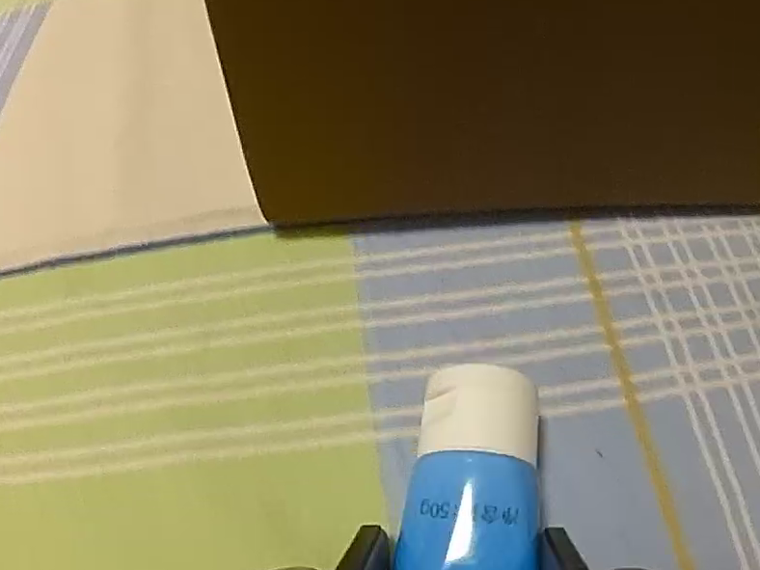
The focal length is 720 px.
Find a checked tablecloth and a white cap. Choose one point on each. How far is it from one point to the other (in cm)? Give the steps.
Checked tablecloth: pixel (87, 370), depth ~ 19.1 cm
White cap: pixel (481, 413), depth ~ 15.6 cm
Difference in the image plane ~ 11.5 cm
Depth difference = 19.1 - 15.6 = 3.5 cm
Straight-line distance = sqrt(difference in the image plane**2 + depth difference**2) = sqrt(11.5**2 + 3.5**2) = 12.0 cm
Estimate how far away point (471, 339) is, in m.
0.203
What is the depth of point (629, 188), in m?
0.214
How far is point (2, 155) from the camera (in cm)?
23.0
